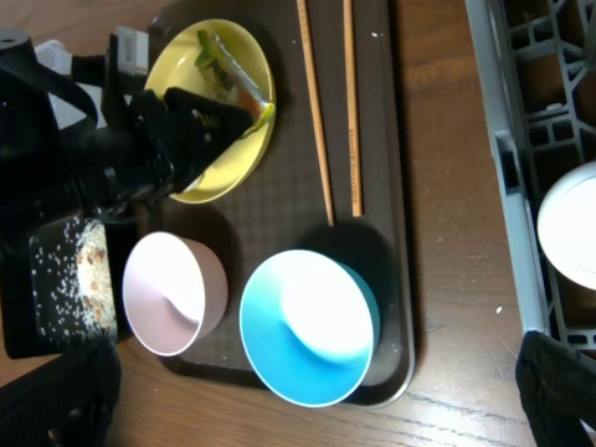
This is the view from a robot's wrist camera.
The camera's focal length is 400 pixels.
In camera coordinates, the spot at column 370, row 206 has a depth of 33cm.
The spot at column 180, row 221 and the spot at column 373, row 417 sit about 28cm from each other.
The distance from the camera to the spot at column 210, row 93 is 42cm.
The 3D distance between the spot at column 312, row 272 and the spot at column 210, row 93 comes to 22cm.
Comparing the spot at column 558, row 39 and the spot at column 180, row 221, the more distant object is the spot at column 180, row 221.
